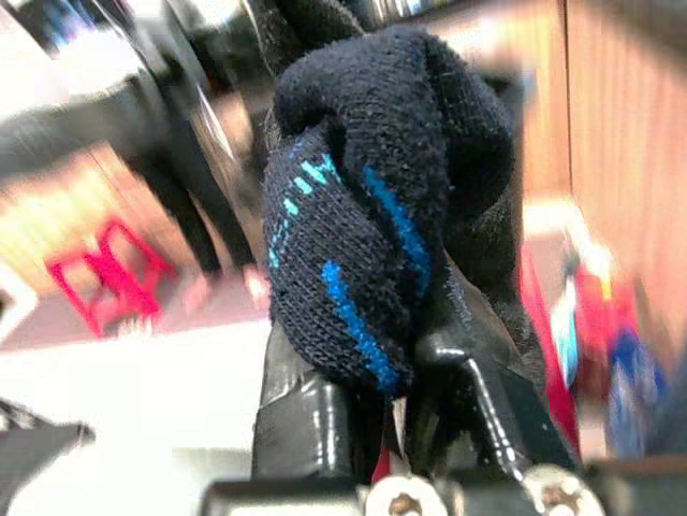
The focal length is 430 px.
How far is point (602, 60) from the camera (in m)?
0.969
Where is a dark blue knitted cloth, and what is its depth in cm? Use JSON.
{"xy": [397, 134], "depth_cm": 5.6}
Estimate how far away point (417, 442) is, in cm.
6.5
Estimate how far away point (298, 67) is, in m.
0.066
